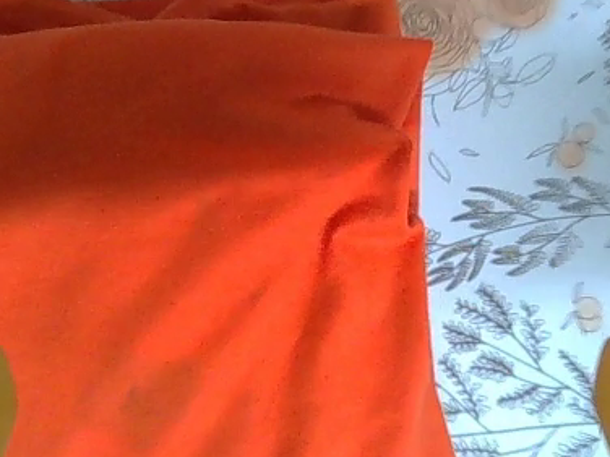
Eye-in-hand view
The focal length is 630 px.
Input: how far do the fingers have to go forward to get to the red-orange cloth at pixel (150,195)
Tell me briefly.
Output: Something like 7.7 cm.
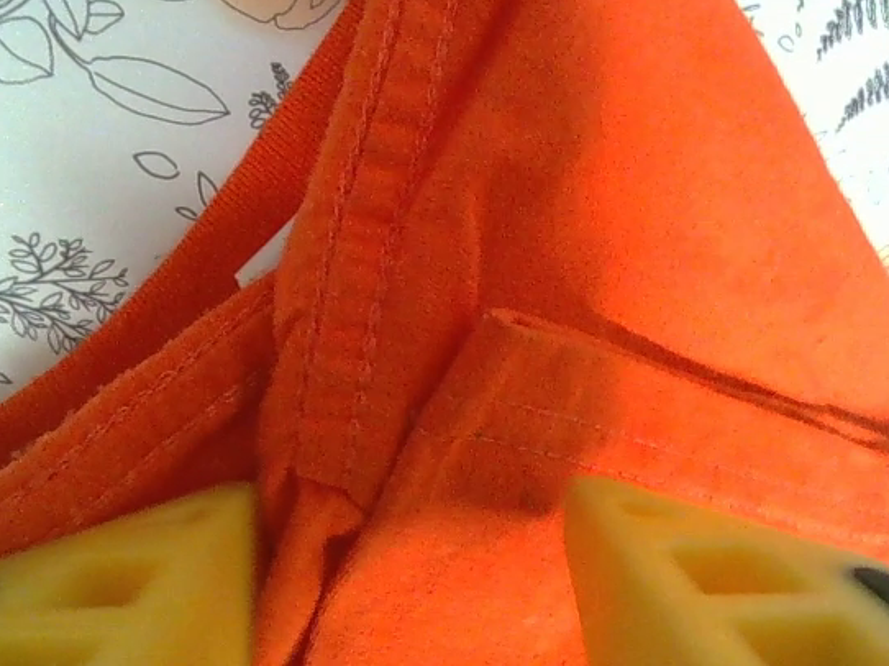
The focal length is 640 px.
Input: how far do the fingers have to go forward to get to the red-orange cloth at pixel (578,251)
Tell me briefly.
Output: Something like 2.4 cm.
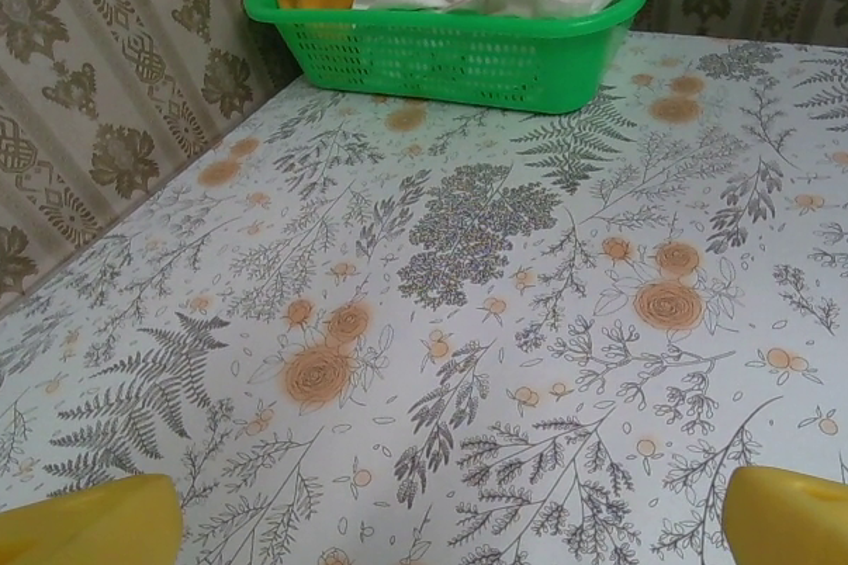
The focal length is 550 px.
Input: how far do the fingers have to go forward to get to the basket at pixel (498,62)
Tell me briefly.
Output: Something like 41.2 cm.
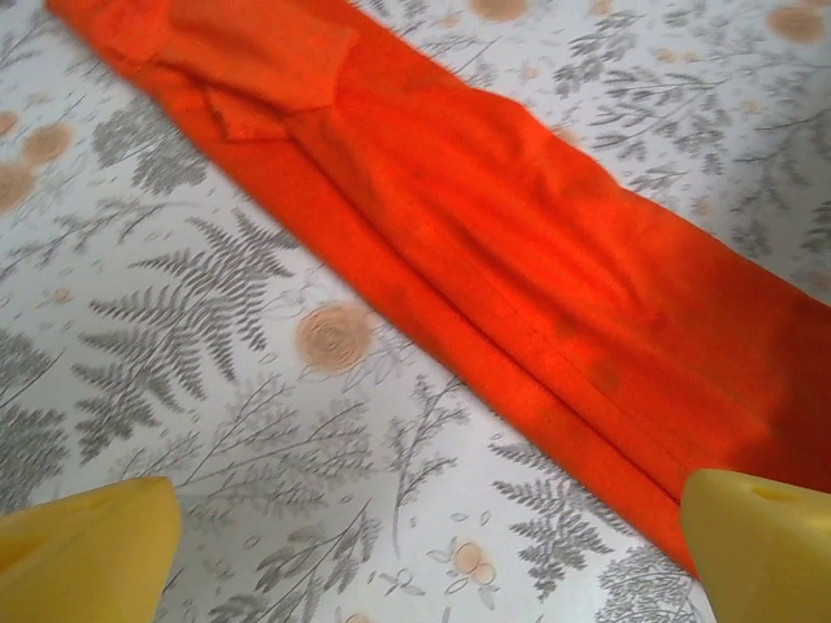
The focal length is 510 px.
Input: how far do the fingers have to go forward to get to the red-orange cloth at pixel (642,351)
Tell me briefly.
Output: Something like 16.1 cm.
